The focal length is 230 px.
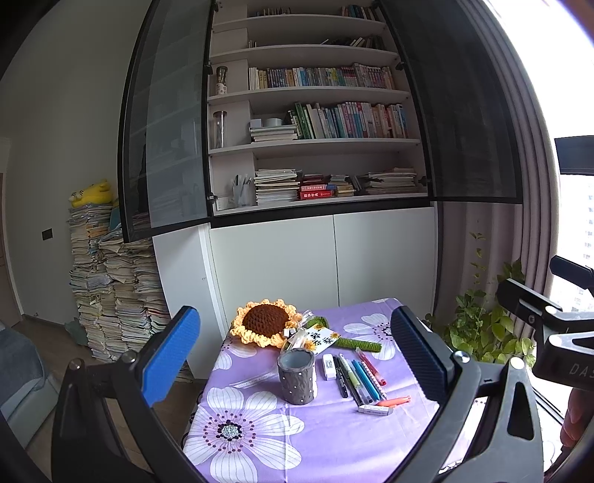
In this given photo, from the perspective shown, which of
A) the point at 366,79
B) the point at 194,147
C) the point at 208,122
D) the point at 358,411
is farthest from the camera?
the point at 366,79

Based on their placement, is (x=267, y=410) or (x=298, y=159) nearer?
(x=267, y=410)

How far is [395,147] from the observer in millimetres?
1027

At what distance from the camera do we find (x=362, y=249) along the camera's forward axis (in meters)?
0.95

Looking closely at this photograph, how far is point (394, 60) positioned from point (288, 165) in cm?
89.5

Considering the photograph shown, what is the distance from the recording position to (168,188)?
1.920 ft

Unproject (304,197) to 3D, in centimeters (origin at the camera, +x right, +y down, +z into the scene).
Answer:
(2.8, -18.8, 92.2)

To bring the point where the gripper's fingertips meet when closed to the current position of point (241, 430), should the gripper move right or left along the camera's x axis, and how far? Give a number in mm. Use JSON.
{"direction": "left", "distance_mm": 99}

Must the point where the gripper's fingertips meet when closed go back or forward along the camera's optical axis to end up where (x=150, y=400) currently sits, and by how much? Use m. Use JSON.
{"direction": "back", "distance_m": 0.076}

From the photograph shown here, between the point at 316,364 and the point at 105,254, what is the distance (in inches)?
46.48

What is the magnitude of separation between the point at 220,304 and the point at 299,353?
2.128ft

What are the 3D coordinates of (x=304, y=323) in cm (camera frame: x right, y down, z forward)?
(1.9, 22.4, 60.6)

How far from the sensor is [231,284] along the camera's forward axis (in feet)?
3.07

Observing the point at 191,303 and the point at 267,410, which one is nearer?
the point at 267,410

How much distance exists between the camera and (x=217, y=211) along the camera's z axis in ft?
2.96

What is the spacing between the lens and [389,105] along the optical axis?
1.00 m

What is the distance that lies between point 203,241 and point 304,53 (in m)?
1.05

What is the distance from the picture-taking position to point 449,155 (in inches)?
30.83

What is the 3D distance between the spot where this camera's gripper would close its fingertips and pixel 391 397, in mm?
378

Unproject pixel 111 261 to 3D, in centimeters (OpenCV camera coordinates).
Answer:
(-99.8, 9.8, 90.9)

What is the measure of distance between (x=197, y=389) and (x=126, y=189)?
42.50 inches

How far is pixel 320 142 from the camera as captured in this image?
911 mm

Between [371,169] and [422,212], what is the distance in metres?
0.41

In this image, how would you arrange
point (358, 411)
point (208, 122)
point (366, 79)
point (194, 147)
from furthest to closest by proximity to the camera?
point (366, 79), point (208, 122), point (194, 147), point (358, 411)

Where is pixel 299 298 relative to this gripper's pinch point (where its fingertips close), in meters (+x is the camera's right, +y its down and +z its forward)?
(0.004, 0.205, 0.837)

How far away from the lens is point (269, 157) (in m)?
1.14

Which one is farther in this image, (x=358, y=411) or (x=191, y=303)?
(x=191, y=303)
